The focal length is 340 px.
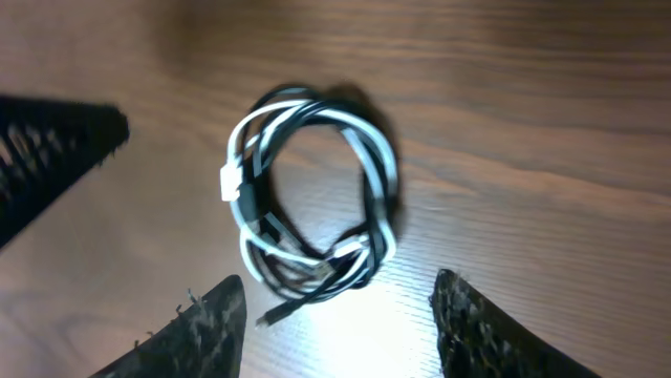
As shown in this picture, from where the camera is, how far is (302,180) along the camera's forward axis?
24.5 cm

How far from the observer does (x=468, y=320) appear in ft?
0.231

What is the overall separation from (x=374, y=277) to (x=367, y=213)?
0.155 ft

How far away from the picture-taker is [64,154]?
0.133 meters

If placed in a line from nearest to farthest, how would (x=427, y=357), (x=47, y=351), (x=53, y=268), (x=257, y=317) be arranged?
(x=427, y=357)
(x=257, y=317)
(x=53, y=268)
(x=47, y=351)

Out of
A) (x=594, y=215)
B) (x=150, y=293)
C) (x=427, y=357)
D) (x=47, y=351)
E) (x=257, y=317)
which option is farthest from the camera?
(x=47, y=351)

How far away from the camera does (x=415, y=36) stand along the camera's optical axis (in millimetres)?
208

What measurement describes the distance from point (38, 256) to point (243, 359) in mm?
258

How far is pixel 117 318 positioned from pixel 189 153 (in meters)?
0.190

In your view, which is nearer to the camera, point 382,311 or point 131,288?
point 382,311

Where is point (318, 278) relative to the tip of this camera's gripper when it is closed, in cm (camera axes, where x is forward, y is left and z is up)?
(15.6, 1.0, -3.2)

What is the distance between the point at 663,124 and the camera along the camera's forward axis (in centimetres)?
17.5

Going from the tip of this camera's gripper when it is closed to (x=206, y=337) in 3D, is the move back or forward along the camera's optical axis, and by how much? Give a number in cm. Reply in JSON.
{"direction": "back", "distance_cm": 2.6}

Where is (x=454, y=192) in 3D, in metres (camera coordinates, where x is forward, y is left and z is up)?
(0.213, -0.077, -0.003)

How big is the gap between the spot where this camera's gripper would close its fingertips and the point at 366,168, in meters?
0.137

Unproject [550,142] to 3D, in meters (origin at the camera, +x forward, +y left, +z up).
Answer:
(0.192, -0.124, 0.026)

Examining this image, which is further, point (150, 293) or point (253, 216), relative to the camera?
point (150, 293)

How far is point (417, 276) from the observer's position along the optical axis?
22.8 centimetres

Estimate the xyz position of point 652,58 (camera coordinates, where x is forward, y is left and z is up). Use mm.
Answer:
(173, -164, 66)

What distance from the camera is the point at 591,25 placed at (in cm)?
17.9

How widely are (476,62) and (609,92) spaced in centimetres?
7.0

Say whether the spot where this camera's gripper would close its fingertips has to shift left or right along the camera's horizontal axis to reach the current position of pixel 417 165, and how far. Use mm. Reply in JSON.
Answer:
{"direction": "right", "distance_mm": 55}

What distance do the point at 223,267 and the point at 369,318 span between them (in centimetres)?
12.5

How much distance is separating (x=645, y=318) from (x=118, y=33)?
41.8 centimetres

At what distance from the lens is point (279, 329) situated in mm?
270

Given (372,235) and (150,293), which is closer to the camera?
(372,235)

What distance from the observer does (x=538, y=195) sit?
0.650ft
